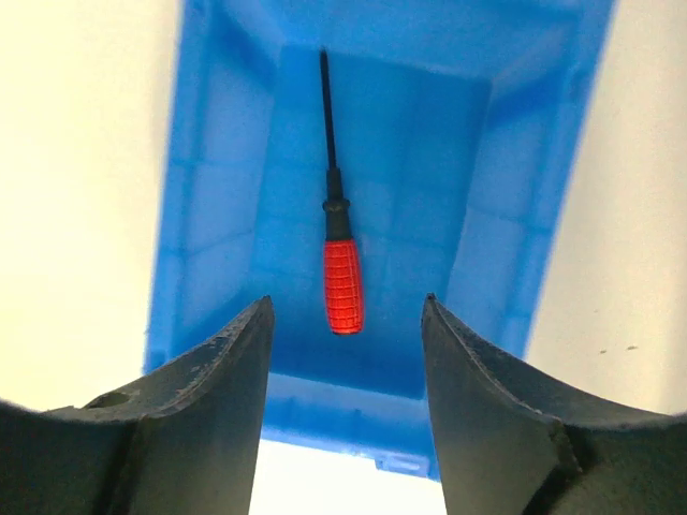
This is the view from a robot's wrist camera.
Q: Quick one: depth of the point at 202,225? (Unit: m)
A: 0.201 metres
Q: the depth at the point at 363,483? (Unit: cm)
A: 31.8 centimetres
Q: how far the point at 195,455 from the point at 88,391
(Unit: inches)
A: 11.6 inches
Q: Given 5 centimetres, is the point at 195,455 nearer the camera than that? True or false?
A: false
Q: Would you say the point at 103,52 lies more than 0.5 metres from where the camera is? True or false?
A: false
